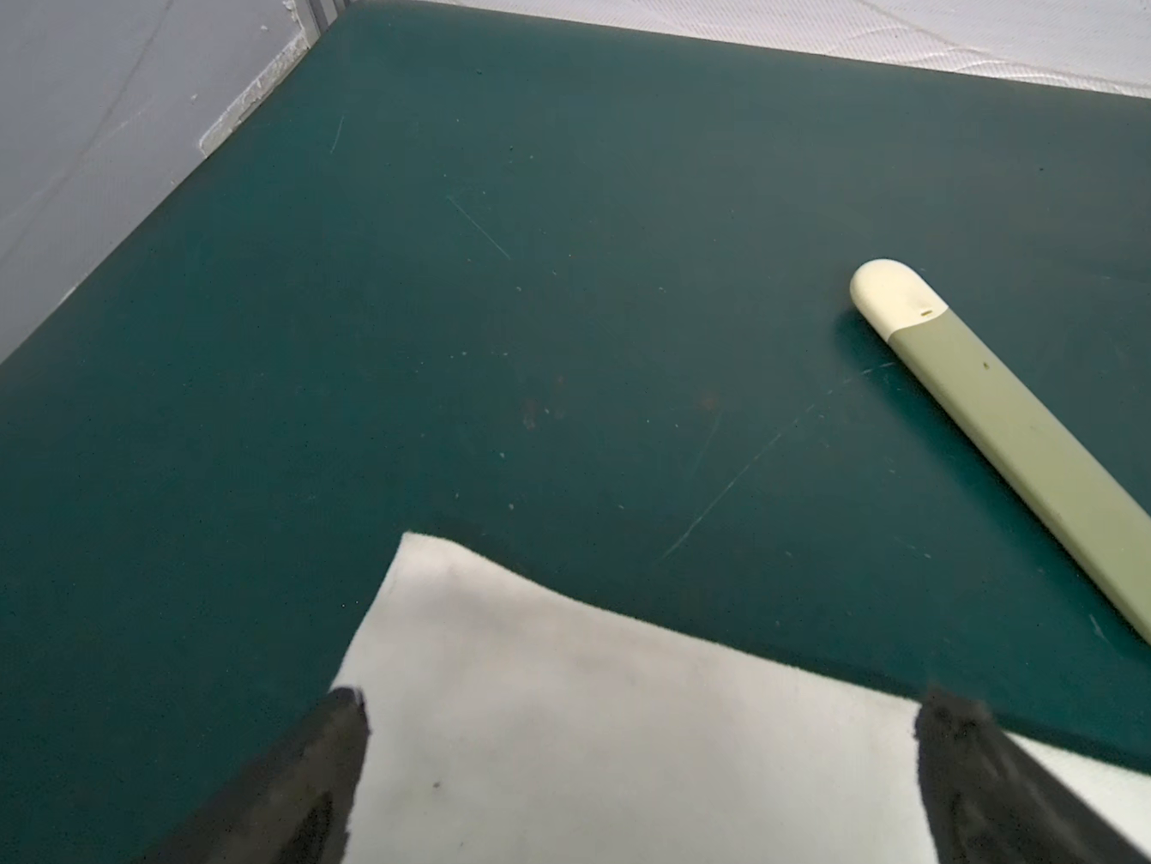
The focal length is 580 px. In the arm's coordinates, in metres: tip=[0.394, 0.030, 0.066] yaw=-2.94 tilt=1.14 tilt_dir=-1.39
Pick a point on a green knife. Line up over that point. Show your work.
Green knife: pixel (1050, 474)
Going straight down, the gripper lands at: (639, 776)
Offset right in the picture ~ 0.129 m
Offset up in the picture ~ 0.075 m
Picture right, in the arm's axes = (cos(yaw), sin(yaw)) = (cos(-2.94), sin(-2.94)) = (-0.980, -0.200)
Picture up, in the arm's axes = (-sin(yaw), cos(yaw)) = (0.200, -0.980)
Move = offset right * picture right + offset up * picture up = 0.129 * (-0.980, -0.200) + 0.075 * (0.200, -0.980) = (-0.111, -0.099) m
New position = tip + move = (0.394, 0.030) + (-0.111, -0.099) = (0.283, -0.069) m
Length of the move = sqrt((-0.111)**2 + (-0.099)**2) = 0.149 m
Lined up to begin with (within 0.02 m)? 0.149 >= 0.02, so no
